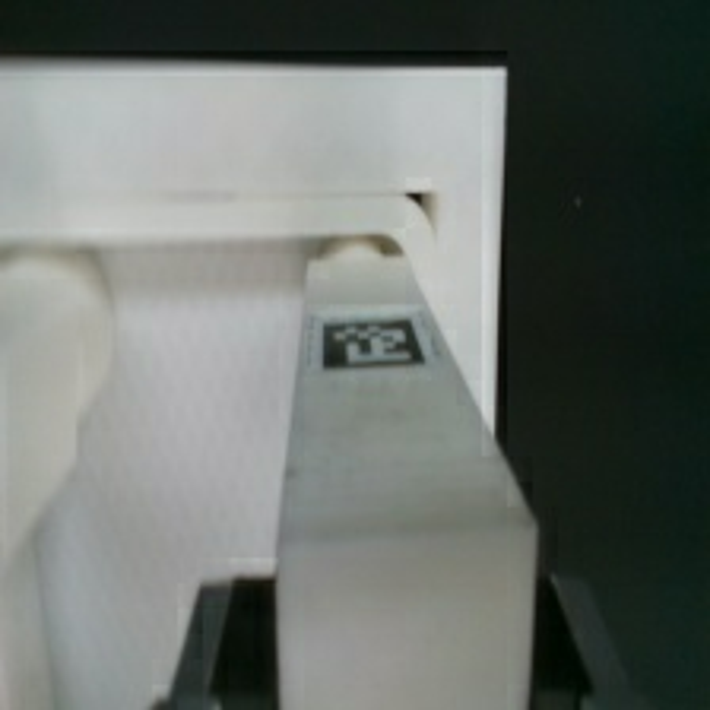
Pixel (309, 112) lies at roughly 151mm from the camera.
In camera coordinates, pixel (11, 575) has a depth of 173mm.
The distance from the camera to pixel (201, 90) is 147mm.
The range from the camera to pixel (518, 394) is 198mm.
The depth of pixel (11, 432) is 119mm.
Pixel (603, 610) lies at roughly 214mm from the camera.
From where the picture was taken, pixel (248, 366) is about 186mm away.
